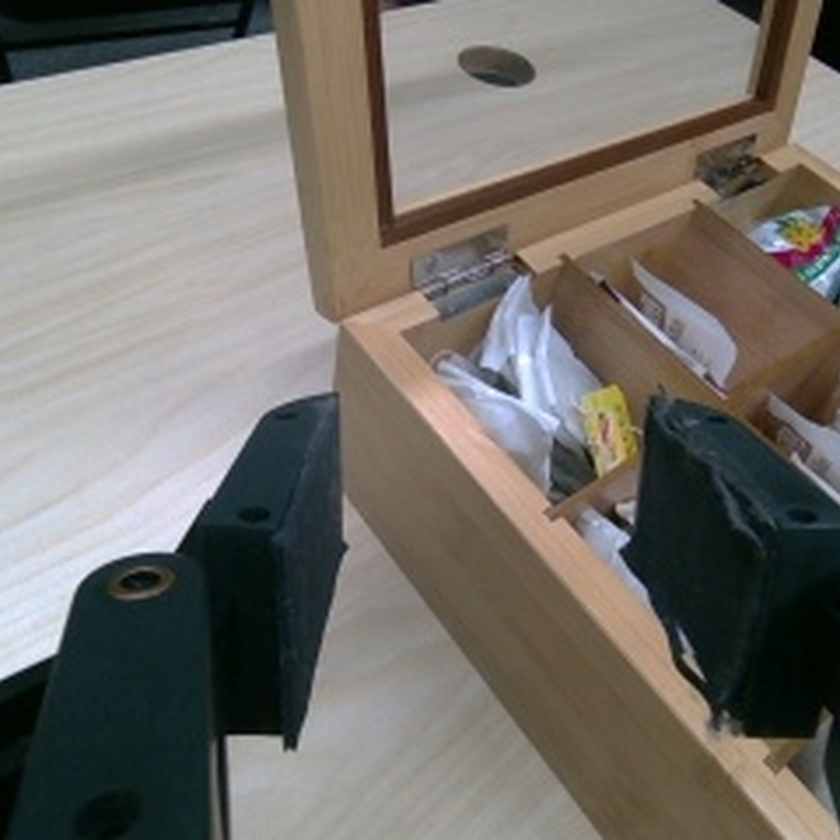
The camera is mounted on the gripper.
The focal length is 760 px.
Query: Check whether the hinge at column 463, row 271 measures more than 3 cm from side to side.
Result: Nope.
